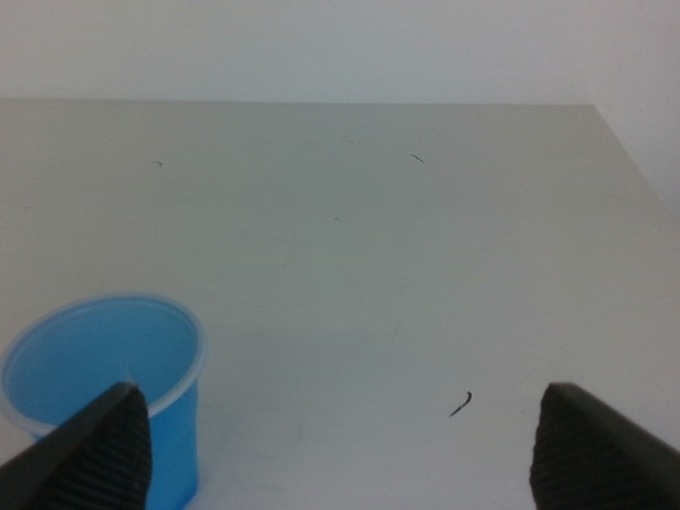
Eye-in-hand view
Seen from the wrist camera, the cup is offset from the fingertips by 8cm to the left.
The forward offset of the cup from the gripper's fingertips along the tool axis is 13cm.
